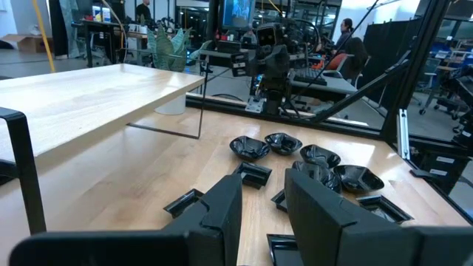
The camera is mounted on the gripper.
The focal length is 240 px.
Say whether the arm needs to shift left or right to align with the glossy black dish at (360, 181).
right
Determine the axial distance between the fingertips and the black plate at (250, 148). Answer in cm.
37.2 centimeters
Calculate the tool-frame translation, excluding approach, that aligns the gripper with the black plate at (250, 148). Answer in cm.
right: 1.3 centimeters, then down: 14.4 centimeters
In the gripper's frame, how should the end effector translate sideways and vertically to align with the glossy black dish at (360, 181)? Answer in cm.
right: 20.9 centimeters, then down: 16.9 centimeters
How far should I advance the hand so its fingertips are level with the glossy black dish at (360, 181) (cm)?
28.1 centimeters
